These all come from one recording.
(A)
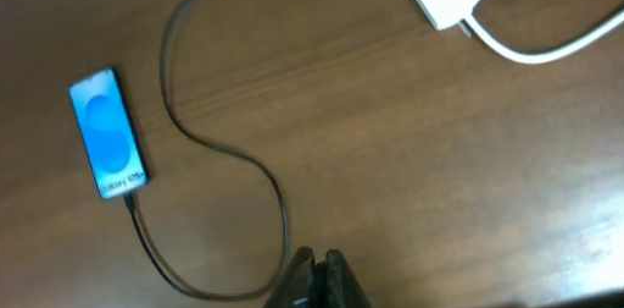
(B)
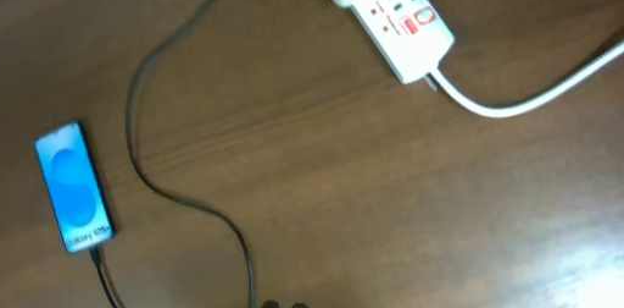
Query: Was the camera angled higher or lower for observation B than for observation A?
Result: higher
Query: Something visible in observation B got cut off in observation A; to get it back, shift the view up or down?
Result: up
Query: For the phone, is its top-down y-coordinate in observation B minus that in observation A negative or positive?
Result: positive
